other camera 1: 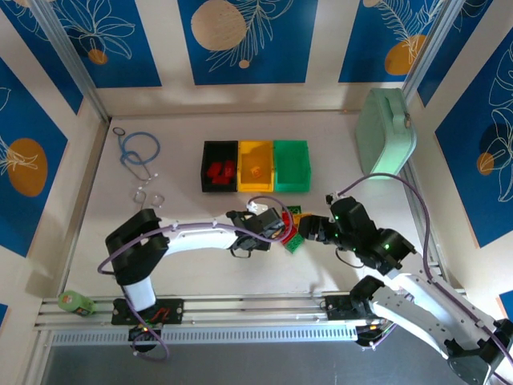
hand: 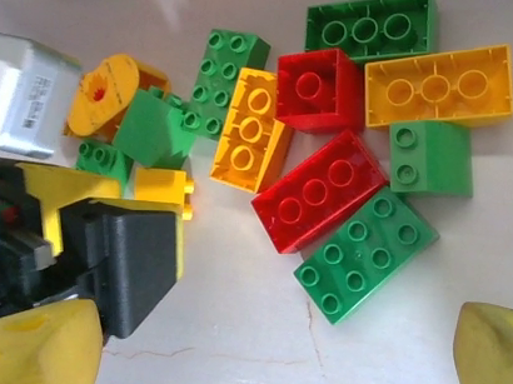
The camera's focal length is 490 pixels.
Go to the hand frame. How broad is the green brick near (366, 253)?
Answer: ~3.1 cm
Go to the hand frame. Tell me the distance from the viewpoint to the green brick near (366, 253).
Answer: ~22.6 cm
